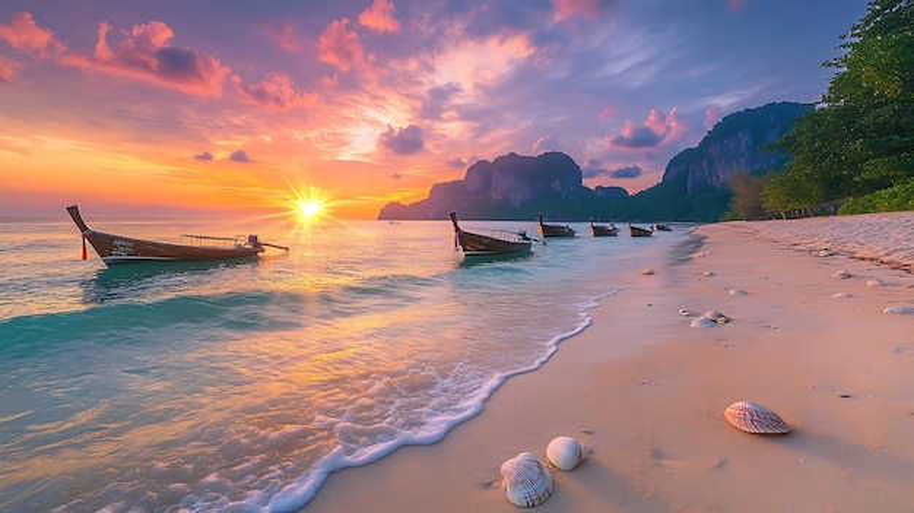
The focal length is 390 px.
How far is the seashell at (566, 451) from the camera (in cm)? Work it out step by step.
Edge pixels: (545, 453), (587, 453)
True size ≈ 33.9 cm
Size in the image = 587 - 545 = 42 px
Depth = focal length × true size / size in the image = 390 × 33.9 / 42 = 314.8 cm
